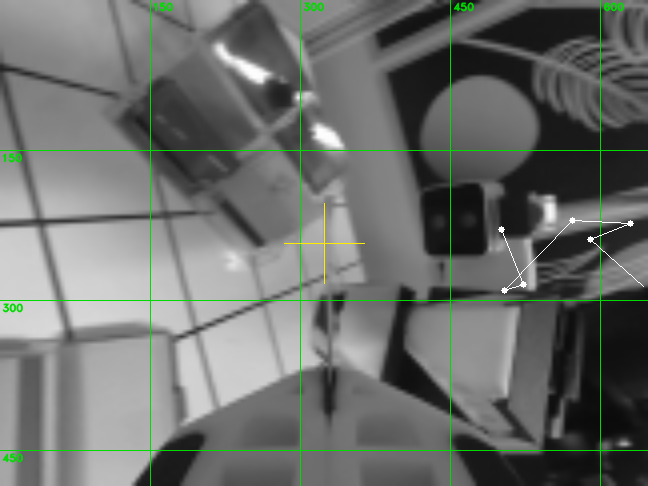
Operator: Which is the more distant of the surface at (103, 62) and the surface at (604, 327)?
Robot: surface at (103, 62)
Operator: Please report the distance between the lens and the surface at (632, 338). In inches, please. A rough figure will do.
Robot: 8
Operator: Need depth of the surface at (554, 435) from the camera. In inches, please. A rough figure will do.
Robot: 7
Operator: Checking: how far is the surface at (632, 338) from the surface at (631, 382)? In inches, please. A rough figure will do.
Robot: 1
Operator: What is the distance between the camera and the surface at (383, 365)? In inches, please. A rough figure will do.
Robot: 8
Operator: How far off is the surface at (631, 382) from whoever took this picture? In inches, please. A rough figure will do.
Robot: 8
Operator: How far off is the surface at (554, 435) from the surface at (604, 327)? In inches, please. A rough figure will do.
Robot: 3
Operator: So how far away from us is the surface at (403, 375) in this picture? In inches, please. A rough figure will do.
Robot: 9
